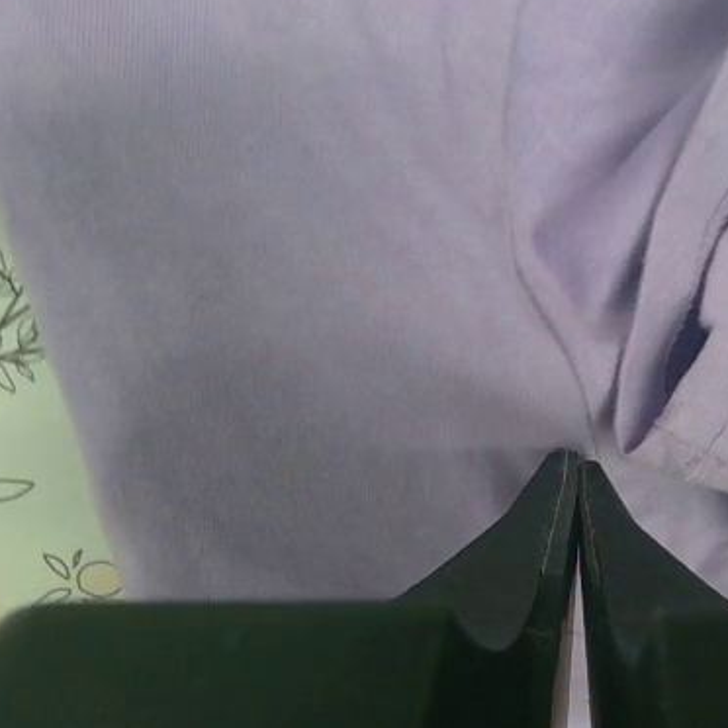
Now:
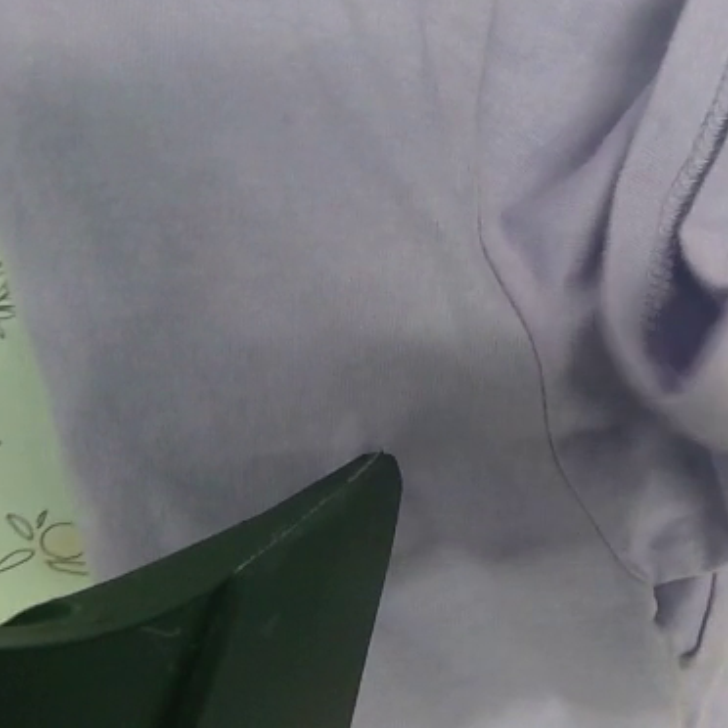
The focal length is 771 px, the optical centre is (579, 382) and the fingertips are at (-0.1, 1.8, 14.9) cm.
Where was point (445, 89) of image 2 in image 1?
[469, 110]
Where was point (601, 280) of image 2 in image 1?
[637, 307]
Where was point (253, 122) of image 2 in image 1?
[272, 154]
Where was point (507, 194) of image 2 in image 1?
[539, 213]
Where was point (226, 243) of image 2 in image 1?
[251, 281]
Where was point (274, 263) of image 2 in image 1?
[301, 299]
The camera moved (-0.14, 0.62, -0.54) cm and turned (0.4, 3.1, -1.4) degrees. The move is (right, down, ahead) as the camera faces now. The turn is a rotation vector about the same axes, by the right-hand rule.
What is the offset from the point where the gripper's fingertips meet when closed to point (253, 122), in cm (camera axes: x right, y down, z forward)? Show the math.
In image 1: (272, 154)
Lens distortion: small
Corrected for the turn = (272, 154) rotated by (-0.4, -3.1, 1.4) degrees = (229, 147)
Shift in y = 147 - 122 = 25 px
Pixels from centre = 147 - 382 = -235 px
Depth = (focal length * move down - pixels from centre * move ahead) / shift = (771 * 0.62 - (-235) * (-0.54)) / 25 = (478.02 - 126.9) / 25 = 351.12 / 25 = 14.0 cm
Right of the camera = (x - centre x) * depth / focal length = (253 - 579) * 14.0 / 771 = -5.9 cm
Down from the camera = (y - centre y) * depth / focal length = (122 - 382) * 14.0 / 771 = -4.7 cm
Offset = (right, down, depth) - fingertips = (-5.9, -4.7, 14.0) - (-0.1, 1.8, 14.9) = (-5.8, -6.5, -0.9) cm
Between the fingers? no
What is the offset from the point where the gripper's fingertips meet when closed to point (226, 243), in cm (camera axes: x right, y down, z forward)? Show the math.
In image 1: (251, 281)
Lens distortion: small
Corrected for the turn = (251, 281) rotated by (-0.4, -3.1, 1.4) degrees = (203, 275)
Shift in y = 275 - 243 = 32 px
Pixels from centre = 275 - 382 = -107 px
Depth = (focal length * move down - pixels from centre * move ahead) / shift = (771 * 0.62 - (-107) * (-0.54)) / 32 = (478.02 - 57.78) / 32 = 420.24 / 32 = 13.1 cm
Right of the camera = (x - centre x) * depth / focal length = (226 - 579) * 13.1 / 771 = -6.0 cm
Down from the camera = (y - centre y) * depth / focal length = (243 - 382) * 13.1 / 771 = -2.4 cm
Offset = (right, down, depth) - fingertips = (-6.0, -2.4, 13.1) - (-0.1, 1.8, 14.9) = (-5.9, -4.2, -1.8) cm
Between the fingers? no
